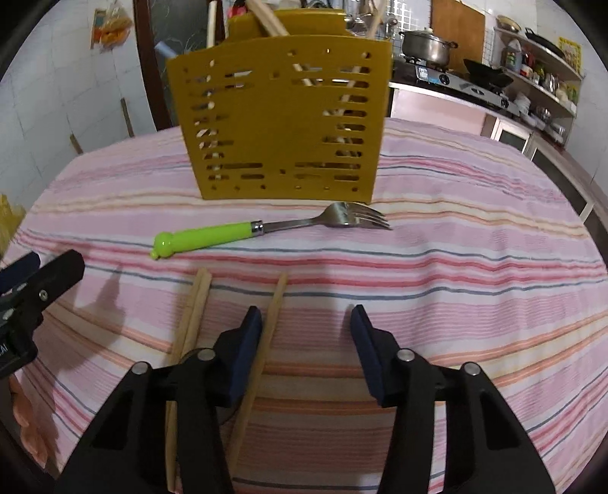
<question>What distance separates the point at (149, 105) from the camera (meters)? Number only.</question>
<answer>1.140</answer>
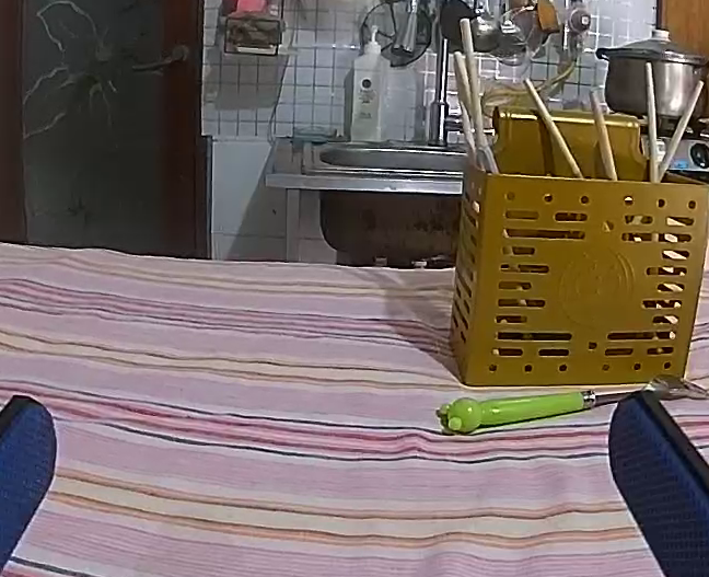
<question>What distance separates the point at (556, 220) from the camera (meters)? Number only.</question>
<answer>0.376</answer>
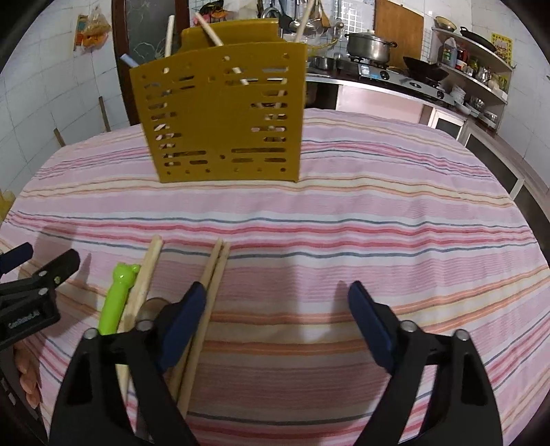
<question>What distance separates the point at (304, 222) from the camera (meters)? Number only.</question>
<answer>0.161</answer>
